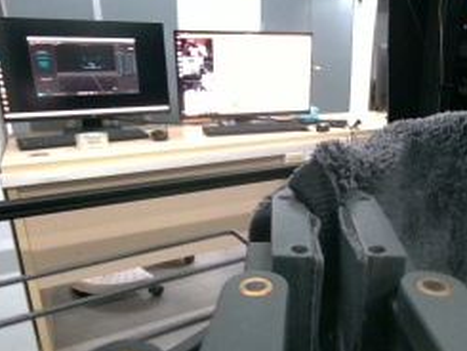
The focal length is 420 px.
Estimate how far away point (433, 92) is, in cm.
147.3
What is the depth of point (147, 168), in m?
1.34
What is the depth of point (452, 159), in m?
0.14
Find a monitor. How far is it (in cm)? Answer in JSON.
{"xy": [243, 69], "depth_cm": 180.7}
